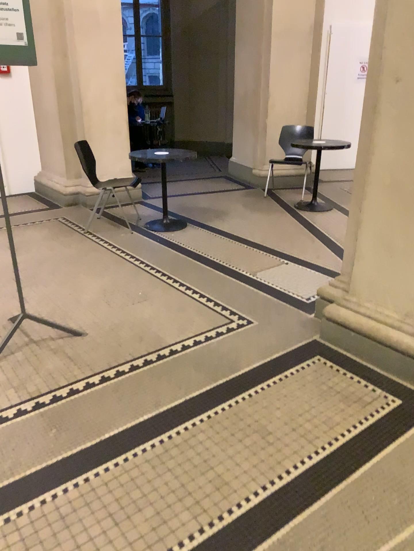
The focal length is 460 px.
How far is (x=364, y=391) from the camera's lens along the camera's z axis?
2123 mm

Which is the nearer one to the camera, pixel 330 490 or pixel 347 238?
pixel 330 490

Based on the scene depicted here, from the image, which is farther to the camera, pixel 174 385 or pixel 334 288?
pixel 334 288

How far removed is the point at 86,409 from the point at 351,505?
1.14 m

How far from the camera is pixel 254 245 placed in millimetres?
4008

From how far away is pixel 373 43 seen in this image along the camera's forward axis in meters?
2.07

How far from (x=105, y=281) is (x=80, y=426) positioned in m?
1.52

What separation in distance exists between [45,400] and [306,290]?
182 centimetres

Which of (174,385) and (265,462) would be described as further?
(174,385)

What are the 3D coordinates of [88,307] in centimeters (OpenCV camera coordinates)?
(-76, 25, 294)

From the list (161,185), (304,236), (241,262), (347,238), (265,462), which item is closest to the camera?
(265,462)

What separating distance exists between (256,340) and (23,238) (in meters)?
2.63

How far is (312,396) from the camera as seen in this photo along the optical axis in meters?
2.10

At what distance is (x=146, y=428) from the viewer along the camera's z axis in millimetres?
1906

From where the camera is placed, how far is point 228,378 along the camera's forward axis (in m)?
2.24

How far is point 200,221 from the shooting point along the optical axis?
470cm

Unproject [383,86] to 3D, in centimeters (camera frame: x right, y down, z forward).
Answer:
(79, -82, 203)

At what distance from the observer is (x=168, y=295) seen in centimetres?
312

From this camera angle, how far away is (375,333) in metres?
2.31

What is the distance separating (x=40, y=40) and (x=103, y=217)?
1.84 metres

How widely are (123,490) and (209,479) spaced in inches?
12.2

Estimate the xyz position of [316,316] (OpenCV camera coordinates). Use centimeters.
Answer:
(65, 28, 270)

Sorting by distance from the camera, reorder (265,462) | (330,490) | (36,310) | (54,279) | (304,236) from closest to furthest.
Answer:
(330,490) → (265,462) → (36,310) → (54,279) → (304,236)
